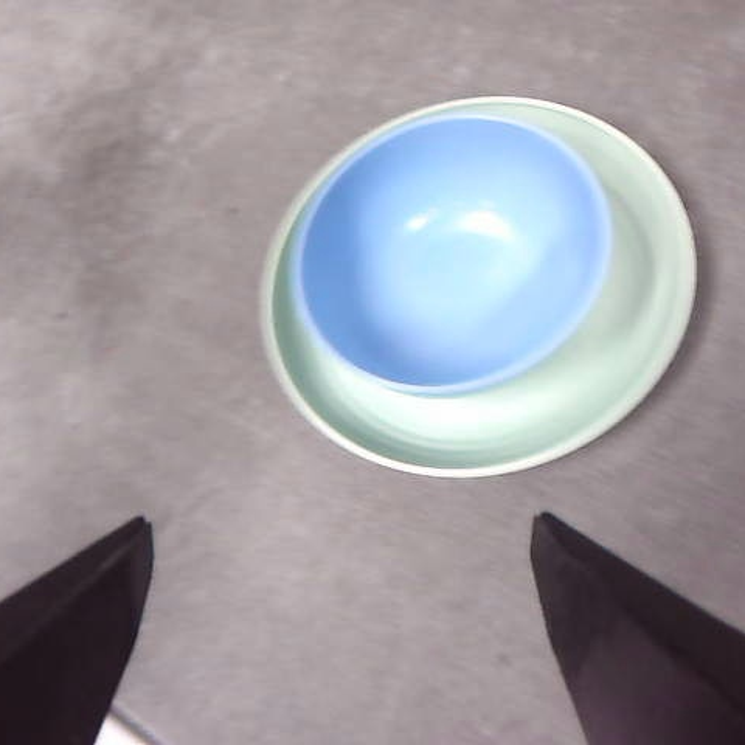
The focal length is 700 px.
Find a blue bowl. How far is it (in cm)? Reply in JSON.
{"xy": [450, 249], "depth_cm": 37.4}
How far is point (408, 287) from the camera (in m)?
0.37
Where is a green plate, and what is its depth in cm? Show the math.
Location: (523, 422)
Edges: (263, 287), (694, 287)
Apparent size = 694 − 263 = 431 px
Actual size ≈ 20.4 cm
Depth = focal length × actual size ÷ apparent size = 700 × 20.4 ÷ 431 = 33.1 cm
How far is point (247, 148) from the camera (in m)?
0.43
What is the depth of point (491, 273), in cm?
36.3
